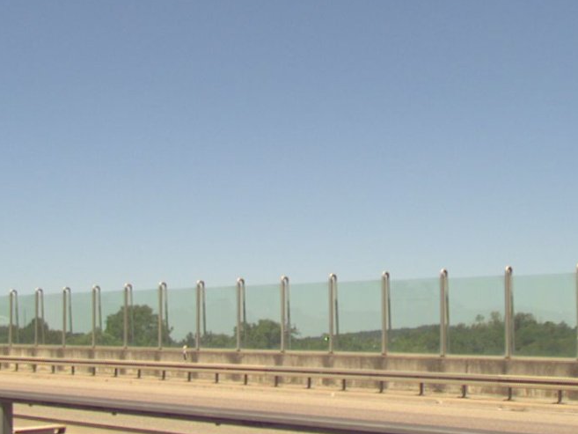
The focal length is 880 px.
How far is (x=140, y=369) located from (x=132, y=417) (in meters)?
15.4

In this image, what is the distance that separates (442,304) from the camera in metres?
25.7

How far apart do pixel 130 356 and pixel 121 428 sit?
19827 mm

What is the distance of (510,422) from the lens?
1797cm

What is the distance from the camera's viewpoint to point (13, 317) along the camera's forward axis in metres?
39.3

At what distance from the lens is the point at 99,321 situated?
35616 millimetres

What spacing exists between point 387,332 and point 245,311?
230 inches

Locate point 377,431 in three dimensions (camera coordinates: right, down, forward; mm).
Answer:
(1525, 3617, 15066)

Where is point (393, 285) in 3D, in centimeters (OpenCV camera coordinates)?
(314, 203, 2679)

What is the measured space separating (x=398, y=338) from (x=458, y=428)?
407 inches

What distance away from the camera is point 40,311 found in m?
38.1

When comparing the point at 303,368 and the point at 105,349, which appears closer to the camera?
the point at 303,368

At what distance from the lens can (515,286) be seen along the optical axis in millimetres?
24888

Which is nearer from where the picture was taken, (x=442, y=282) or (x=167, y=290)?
(x=442, y=282)

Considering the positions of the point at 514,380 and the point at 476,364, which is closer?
the point at 514,380

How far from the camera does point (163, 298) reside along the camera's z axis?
33.3m

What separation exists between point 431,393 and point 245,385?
279 inches

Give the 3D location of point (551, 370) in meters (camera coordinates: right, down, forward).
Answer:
(6.95, 3.98, 23.55)

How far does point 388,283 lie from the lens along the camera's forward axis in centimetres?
2722

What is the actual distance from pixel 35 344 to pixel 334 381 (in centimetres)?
1612

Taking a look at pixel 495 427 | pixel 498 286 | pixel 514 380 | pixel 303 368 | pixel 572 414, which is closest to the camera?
pixel 495 427

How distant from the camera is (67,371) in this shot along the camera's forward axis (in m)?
36.2

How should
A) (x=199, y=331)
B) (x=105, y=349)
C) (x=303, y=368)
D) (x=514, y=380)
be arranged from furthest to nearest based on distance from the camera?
(x=105, y=349)
(x=199, y=331)
(x=303, y=368)
(x=514, y=380)
